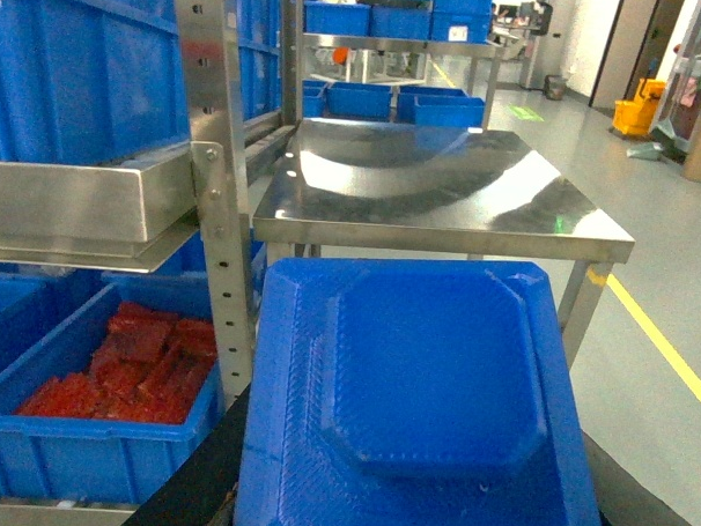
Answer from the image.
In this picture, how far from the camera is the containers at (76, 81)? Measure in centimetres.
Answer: Maybe 46.6 centimetres.
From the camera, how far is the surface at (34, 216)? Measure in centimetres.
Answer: 43.7 centimetres from the camera.
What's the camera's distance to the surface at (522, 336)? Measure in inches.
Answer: About 2.6 inches from the camera.
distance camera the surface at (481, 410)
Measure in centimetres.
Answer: About 6.2 centimetres.
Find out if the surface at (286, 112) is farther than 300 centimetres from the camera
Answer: Nope.
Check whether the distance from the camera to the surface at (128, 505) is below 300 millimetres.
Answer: Nope.
